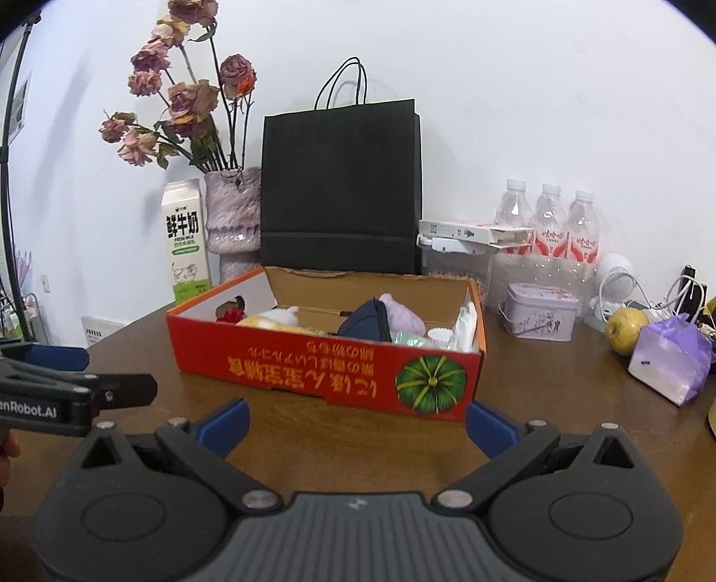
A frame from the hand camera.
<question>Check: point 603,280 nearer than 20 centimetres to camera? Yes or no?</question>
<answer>No</answer>
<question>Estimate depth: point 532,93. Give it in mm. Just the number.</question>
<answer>406</answer>
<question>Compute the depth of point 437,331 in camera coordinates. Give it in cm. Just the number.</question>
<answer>41.2</answer>
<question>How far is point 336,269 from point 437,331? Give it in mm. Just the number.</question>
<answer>184</answer>
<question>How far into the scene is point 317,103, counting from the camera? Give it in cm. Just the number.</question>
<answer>51.0</answer>
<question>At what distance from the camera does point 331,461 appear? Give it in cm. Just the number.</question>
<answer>23.4</answer>
